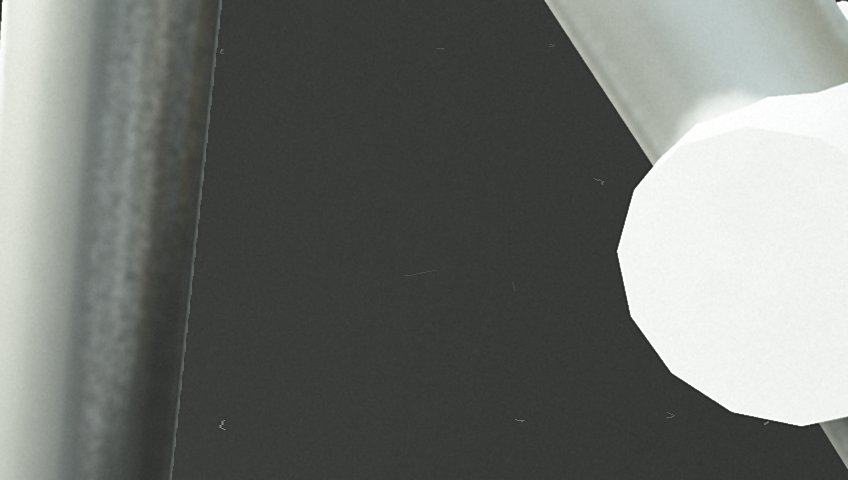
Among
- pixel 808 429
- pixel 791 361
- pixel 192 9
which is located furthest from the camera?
pixel 808 429

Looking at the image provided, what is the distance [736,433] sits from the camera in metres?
0.881

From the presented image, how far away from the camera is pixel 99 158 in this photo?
1.596 ft

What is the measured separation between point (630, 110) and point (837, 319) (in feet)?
0.175

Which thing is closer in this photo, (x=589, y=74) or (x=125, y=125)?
(x=125, y=125)

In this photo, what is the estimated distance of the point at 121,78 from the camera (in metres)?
0.478

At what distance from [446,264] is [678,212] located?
0.584 m

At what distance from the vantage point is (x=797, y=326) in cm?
41.9

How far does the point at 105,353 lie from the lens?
51.2 cm

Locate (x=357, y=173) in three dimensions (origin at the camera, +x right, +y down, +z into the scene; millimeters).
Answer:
(-30, -30, 1082)

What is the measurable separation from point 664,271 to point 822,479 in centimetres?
44.6

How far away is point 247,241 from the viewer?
1023mm

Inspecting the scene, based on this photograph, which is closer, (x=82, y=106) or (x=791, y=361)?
(x=791, y=361)

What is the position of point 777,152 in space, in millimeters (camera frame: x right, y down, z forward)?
(60, -15, 406)

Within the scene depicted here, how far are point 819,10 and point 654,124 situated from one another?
0.116 ft

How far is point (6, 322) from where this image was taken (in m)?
0.515

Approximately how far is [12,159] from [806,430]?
0.457 metres

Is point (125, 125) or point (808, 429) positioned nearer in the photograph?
point (125, 125)

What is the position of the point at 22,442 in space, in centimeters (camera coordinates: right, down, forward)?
(-8.9, 4.5, 52.6)

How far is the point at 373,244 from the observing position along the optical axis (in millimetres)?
1019

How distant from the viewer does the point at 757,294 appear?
42.0cm

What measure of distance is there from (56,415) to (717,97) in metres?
0.177

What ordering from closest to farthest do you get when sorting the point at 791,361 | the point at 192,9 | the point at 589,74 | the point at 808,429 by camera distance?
the point at 791,361, the point at 192,9, the point at 808,429, the point at 589,74
